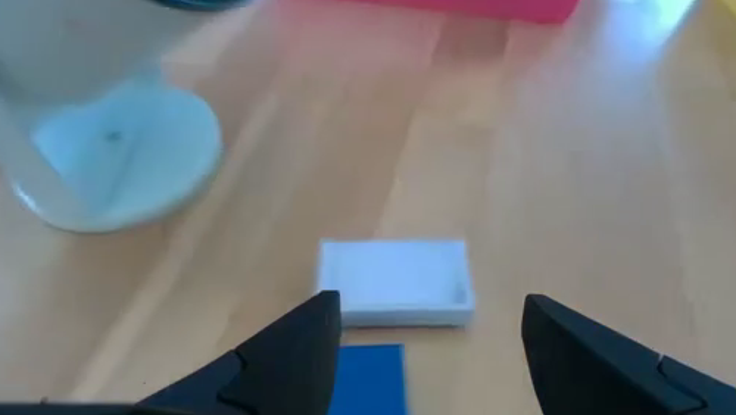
(1) Of pixel (186, 83) and pixel (370, 202), which has the smaller depth?
Solution: pixel (370, 202)
(2) Quick sanity check: pixel (368, 333) more than 80 mm out from the camera? Answer yes or no.
Solution: Yes.
(3) Work out how far pixel (652, 206) is from the camera's viewpoint. (Unit: mm) Number only.
Solution: 232
(4) Tell me the distance from the camera to pixel (436, 165). (Unit: mm) Number only.
Solution: 256
(5) What distance separates pixel (480, 165) from the camera? (Unit: mm) Number only.
Solution: 255
(6) Along the viewing direction, how far away is pixel (68, 118)? (Unit: mm) Number only.
Solution: 266
(7) How far apart, point to point, are pixel (480, 165) and pixel (436, 165)? (Unit: mm) Number only.
Solution: 24
